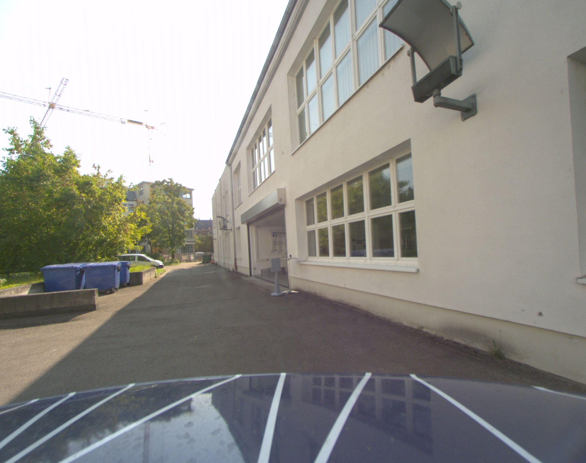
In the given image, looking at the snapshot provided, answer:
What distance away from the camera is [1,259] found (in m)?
12.0

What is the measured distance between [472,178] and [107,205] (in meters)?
19.5

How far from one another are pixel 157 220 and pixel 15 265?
3428 centimetres

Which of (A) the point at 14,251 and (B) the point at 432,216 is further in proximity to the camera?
(A) the point at 14,251

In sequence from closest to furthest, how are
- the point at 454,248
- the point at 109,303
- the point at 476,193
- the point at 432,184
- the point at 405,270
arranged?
1. the point at 476,193
2. the point at 454,248
3. the point at 432,184
4. the point at 405,270
5. the point at 109,303

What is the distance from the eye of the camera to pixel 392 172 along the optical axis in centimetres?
494

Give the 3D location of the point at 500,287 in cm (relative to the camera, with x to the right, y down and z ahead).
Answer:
(238, 65, 295)

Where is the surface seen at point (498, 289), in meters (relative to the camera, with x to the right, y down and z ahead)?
(2.37, 0.68, 2.98)

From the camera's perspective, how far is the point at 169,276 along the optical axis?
1995 cm

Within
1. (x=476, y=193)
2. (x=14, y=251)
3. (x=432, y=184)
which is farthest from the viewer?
(x=14, y=251)

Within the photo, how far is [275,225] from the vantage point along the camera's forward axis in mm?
14319

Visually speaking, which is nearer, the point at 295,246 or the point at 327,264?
the point at 327,264

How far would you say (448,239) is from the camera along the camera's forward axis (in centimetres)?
354

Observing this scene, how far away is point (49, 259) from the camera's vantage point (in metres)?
12.6

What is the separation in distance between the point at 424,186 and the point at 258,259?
1227cm

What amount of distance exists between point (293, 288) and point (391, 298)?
15.5ft

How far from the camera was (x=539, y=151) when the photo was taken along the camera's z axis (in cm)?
267

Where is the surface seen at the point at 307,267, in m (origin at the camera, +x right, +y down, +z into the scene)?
(0.44, 1.17, 8.12)

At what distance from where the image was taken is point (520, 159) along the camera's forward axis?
2797mm

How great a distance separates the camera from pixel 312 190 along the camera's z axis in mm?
7246

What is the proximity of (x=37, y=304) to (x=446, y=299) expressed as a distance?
29.2 ft

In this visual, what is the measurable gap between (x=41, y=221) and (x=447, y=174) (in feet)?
57.4

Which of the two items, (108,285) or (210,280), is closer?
(108,285)
